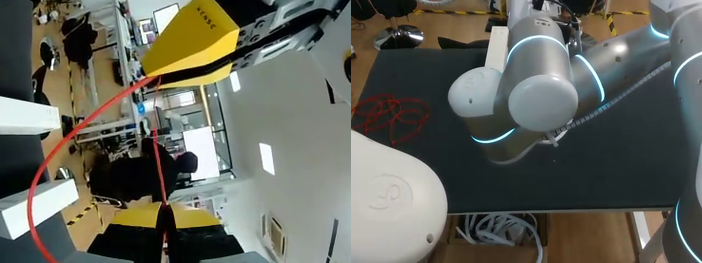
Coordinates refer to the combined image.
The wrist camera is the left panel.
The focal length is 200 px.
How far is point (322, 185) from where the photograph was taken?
1.84 m

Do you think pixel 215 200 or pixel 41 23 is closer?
pixel 41 23

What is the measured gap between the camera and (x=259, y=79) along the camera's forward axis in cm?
324.4

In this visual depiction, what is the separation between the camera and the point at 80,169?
2.00m

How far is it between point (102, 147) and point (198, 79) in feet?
8.93

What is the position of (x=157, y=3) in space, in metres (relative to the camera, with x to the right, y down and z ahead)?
(-0.312, -2.356, 3.141)

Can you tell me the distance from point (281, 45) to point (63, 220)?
28.16 inches

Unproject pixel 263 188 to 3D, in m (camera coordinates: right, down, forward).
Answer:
(1.959, 1.283, 4.022)

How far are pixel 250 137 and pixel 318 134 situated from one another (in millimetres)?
2621

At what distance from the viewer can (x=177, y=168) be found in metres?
1.82

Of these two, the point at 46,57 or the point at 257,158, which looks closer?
the point at 46,57

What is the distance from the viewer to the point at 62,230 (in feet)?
1.71

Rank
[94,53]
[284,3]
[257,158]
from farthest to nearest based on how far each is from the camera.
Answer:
1. [257,158]
2. [94,53]
3. [284,3]

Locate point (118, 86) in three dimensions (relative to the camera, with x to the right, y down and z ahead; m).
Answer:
(-1.177, -0.917, 3.955)

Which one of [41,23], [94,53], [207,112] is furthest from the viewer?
[207,112]

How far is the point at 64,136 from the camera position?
179.3 cm

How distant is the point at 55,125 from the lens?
1.579ft

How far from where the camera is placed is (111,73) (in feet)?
12.07

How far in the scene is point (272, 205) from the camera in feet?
11.73

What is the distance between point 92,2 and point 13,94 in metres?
3.06

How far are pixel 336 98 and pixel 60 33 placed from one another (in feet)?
10.03

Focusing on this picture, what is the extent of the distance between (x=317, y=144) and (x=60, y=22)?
3393 mm

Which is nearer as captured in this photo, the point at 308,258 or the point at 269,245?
the point at 308,258
